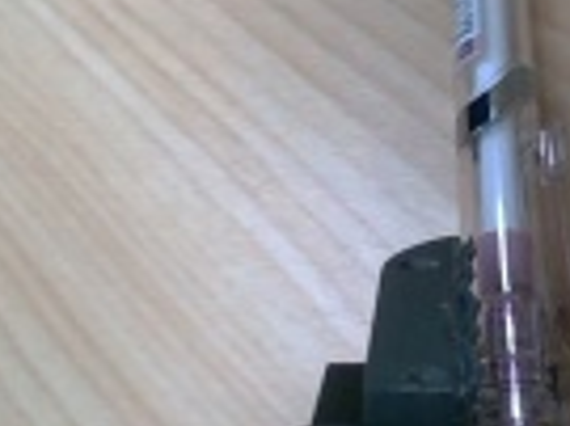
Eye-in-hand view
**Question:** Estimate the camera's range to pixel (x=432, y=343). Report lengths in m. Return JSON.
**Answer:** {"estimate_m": 0.079}

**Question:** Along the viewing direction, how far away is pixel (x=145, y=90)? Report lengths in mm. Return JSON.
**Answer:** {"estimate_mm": 151}

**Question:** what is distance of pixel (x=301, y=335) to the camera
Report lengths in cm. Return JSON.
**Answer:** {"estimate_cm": 12.0}

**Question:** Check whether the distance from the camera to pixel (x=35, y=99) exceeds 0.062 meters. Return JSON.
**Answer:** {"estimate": true}

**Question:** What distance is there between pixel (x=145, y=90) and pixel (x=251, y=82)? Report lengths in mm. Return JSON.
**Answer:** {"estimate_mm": 17}

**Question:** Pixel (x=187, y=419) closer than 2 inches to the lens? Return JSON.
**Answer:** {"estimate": false}

